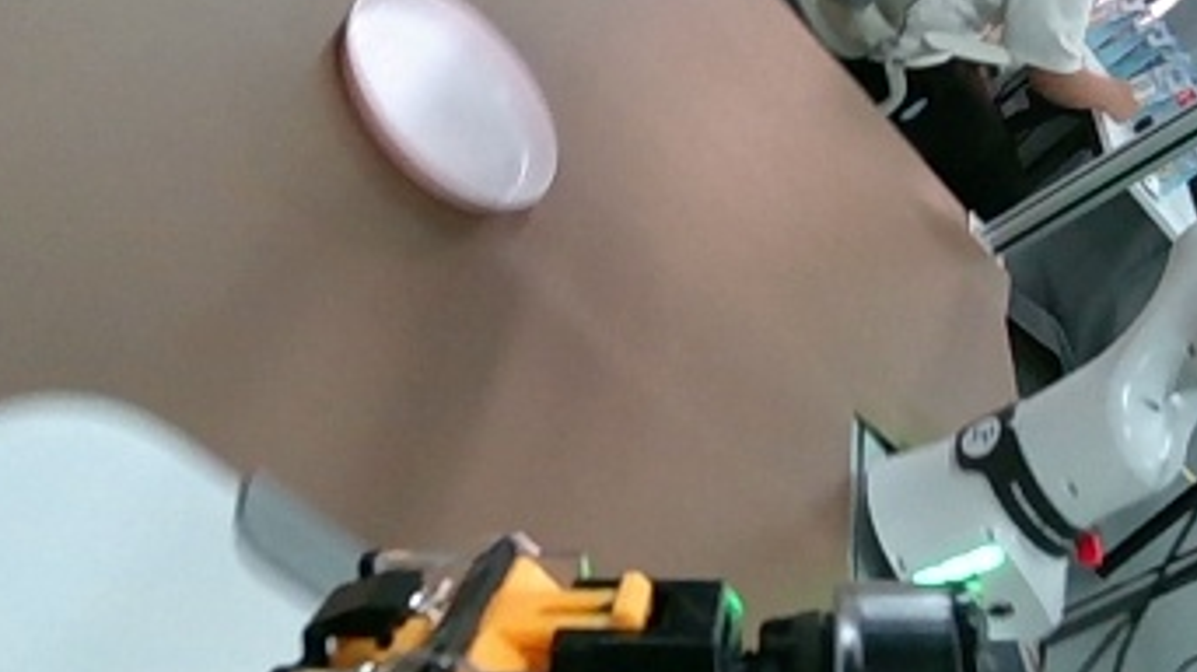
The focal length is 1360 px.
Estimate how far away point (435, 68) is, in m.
0.98
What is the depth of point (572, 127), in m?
1.11
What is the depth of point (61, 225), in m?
0.66
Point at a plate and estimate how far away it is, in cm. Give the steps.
Pixel: (446, 96)
Opposite edges: (356, 5), (544, 193)
Size in the image = √((544 − 356)² + (193 − 5)²) = 266 px
Actual size ≈ 18.8 cm
Depth = focal length × actual size ÷ size in the image = 1360 × 18.8 ÷ 266 = 96.1 cm
